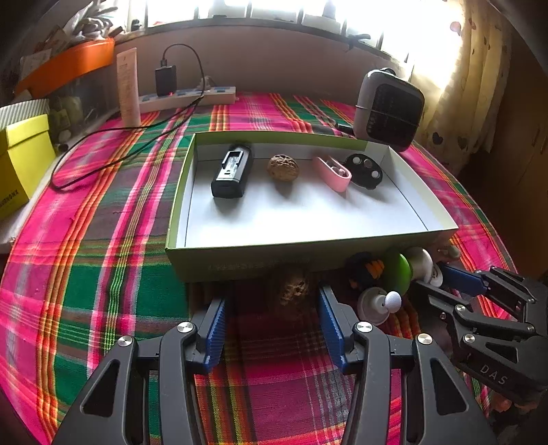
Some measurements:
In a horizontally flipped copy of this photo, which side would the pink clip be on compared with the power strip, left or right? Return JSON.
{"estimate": "left"}
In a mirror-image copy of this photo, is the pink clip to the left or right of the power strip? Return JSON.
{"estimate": "left"}
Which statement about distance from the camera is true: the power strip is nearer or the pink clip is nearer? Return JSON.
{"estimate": "the pink clip is nearer"}
